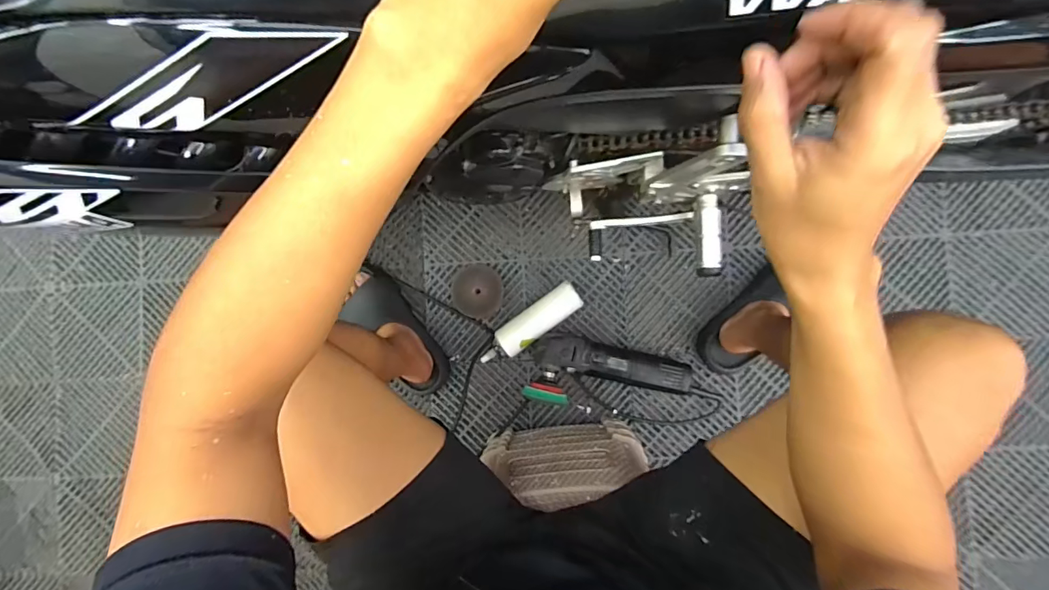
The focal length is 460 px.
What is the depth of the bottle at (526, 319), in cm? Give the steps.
Endpoints: (480, 361), (576, 290)
Actual size ≈ 22.7 cm
Apparent size = √((576 - 480)² + (361 - 290)²) = 119 px
Depth = focal length × actual size / apparent size = 460 × 22.7 / 119 = 87.7 cm
